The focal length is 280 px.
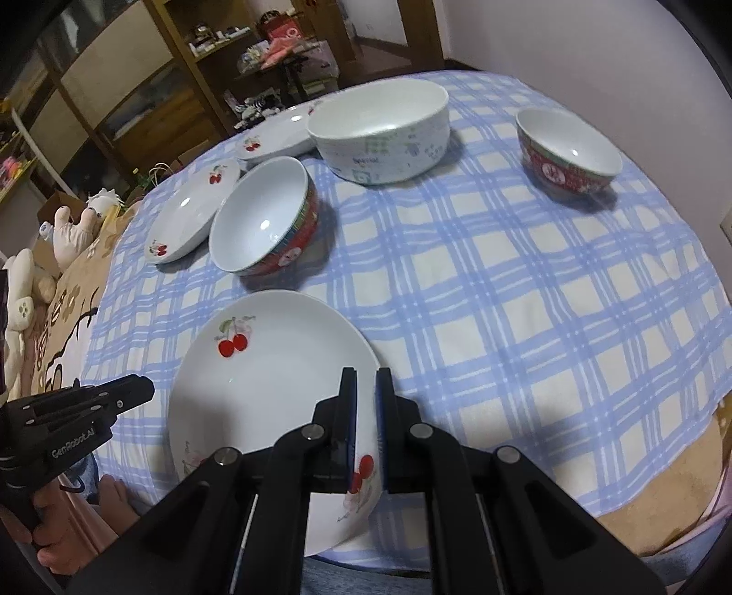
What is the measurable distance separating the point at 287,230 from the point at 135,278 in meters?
0.33

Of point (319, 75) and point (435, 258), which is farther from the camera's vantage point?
point (319, 75)

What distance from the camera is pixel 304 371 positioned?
0.19 meters

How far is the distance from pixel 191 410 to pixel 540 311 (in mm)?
262

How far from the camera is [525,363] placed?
15.4cm

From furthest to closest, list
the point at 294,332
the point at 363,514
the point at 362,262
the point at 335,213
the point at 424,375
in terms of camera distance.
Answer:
the point at 335,213 → the point at 362,262 → the point at 294,332 → the point at 424,375 → the point at 363,514

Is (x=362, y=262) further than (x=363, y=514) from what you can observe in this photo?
Yes

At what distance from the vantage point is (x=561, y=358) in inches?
5.77

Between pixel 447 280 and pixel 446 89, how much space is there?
371 mm

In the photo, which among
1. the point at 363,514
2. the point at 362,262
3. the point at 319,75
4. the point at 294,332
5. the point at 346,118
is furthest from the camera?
the point at 319,75

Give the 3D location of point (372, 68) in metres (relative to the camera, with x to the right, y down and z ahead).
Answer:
(0.055, -1.723, 1.535)

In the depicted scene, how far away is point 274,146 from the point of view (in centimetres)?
37.5

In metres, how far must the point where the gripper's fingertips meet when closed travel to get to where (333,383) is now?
0.06

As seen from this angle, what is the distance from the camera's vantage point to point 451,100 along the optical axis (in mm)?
317

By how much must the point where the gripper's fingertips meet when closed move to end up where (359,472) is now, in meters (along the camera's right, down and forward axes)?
(-0.004, 0.061, 0.013)

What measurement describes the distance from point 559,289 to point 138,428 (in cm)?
41.0

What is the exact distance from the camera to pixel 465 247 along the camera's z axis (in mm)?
201

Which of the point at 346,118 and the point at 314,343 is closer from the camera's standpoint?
the point at 314,343

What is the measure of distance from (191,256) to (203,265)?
0.122 ft

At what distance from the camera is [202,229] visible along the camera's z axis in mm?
275

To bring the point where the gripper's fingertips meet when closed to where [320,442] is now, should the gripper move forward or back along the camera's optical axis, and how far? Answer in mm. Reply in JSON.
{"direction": "back", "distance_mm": 57}

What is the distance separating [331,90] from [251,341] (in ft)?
5.52

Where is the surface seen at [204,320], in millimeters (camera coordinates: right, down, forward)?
(-157, 16, 244)

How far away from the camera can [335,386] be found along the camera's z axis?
177 millimetres

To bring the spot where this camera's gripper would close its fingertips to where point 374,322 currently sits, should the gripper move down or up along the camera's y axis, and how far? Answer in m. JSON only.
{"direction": "up", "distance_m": 0.023}

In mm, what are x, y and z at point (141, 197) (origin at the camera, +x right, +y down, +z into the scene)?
(-1017, -483, 920)

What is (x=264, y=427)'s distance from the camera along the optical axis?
0.18 metres
